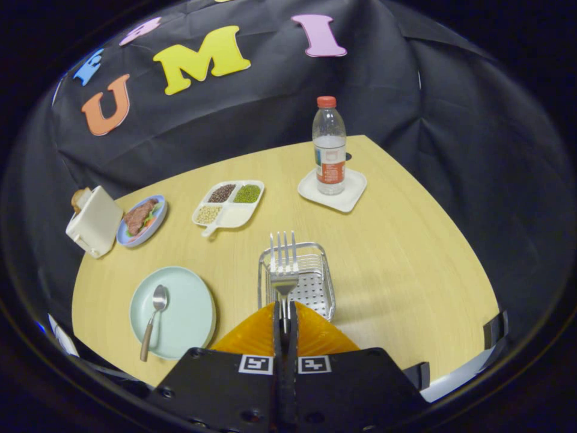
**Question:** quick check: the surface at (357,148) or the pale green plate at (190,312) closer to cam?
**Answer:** The pale green plate at (190,312).

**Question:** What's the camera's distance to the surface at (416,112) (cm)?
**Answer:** Approx. 59.5 centimetres.

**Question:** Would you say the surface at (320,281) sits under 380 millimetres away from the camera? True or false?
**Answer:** True.

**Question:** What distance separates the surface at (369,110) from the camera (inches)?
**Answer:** Approx. 25.7 inches.

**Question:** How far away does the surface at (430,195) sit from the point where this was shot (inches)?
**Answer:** Approx. 13.6 inches.

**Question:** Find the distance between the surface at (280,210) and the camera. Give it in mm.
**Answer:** Approx. 403 millimetres.

